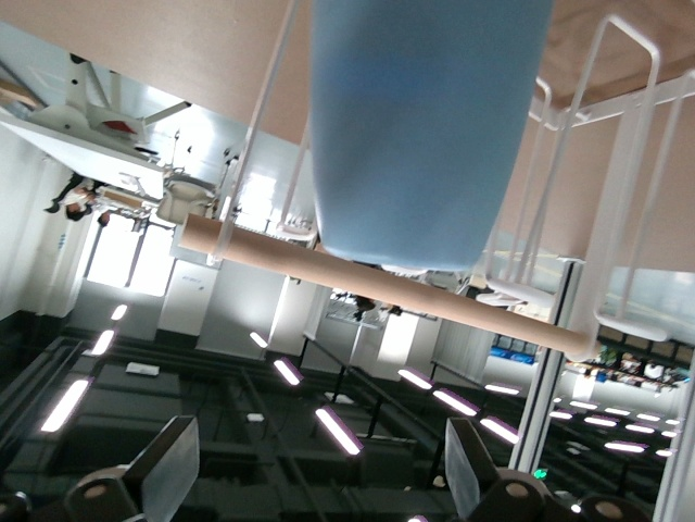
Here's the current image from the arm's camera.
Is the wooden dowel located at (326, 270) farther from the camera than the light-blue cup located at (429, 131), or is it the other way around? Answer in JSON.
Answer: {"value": "wooden dowel"}
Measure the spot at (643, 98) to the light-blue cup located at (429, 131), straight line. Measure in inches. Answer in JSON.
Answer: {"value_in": 7.8}
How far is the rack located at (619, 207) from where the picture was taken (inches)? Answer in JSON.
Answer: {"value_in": 10.1}
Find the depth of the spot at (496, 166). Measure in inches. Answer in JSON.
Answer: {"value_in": 6.6}
